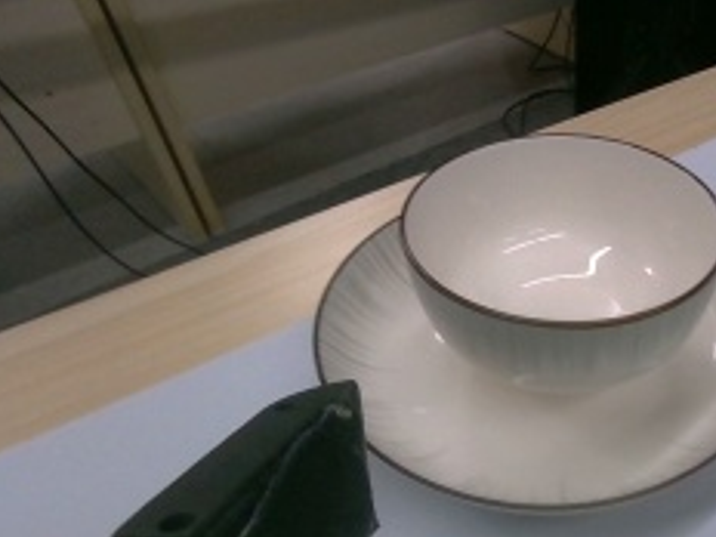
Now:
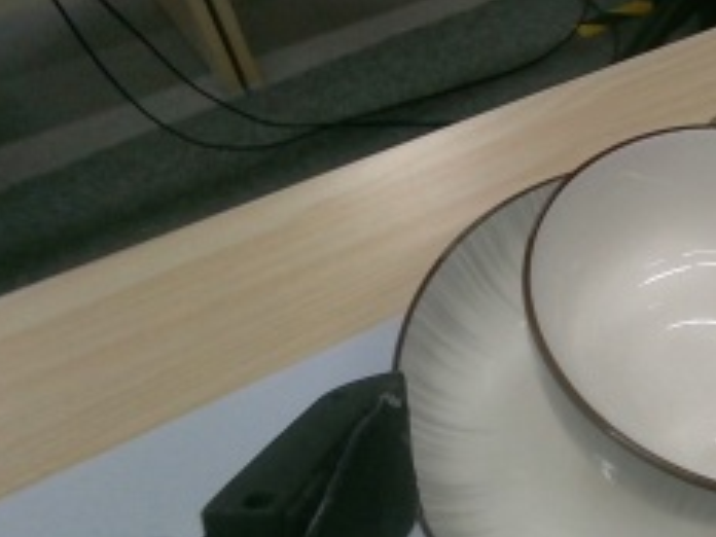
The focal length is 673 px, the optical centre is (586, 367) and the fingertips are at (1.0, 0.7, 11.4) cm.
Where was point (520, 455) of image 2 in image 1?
[423, 385]
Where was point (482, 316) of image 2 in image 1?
[389, 293]
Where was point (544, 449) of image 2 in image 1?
[444, 380]
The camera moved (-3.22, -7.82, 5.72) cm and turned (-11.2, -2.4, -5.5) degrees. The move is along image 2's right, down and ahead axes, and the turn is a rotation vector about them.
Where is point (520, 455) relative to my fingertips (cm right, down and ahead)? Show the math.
Match in image 1: (423, 385)
Lens distortion: small
With the camera's turn undone = (423, 385) rotated by (11.2, 2.4, 5.5) degrees = (456, 238)
Shift in y = 238 - 455 = -217 px
Pixels from centre = 238 - 367 = -129 px
Depth = (focal length * move down - pixels from centre * move ahead) / shift = (673 * (-7.82) - (-129) * 5.72) / (-217) = (-5262.86 - (-737.88)) / (-217) = -4524.98 / (-217) = 20.9 cm
Right of the camera = (x - centre x) * depth / focal length = (520 - 586) * 20.9 / 673 = -2.0 cm
Down from the camera = (y - centre y) * depth / focal length = (455 - 367) * 20.9 / 673 = 2.7 cm
Offset = (right, down, depth) - fingertips = (-2.0, 2.7, 20.9) - (1.0, 0.7, 11.4) = (-3.0, 2.0, 9.5) cm
Between the fingers? no
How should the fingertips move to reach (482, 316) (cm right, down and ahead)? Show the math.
Match in image 1: (389, 293)
Lens distortion: small
With the camera's turn undone = (389, 293) rotated by (11.2, 2.4, 5.5) degrees = (426, 139)
Shift in y = 139 - 316 = -177 px
Pixels from centre = 139 - 367 = -228 px
Depth = (focal length * move down - pixels from centre * move ahead) / shift = (673 * (-7.82) - (-228) * 5.72) / (-177) = (-5262.86 - (-1304.16)) / (-177) = -3958.7 / (-177) = 22.4 cm
Right of the camera = (x - centre x) * depth / focal length = (482 - 586) * 22.4 / 673 = -3.5 cm
Down from the camera = (y - centre y) * depth / focal length = (316 - 367) * 22.4 / 673 = -1.7 cm
Offset = (right, down, depth) - fingertips = (-3.5, -1.7, 22.4) - (1.0, 0.7, 11.4) = (-4.5, -2.4, 11.0) cm
Between the fingers? no
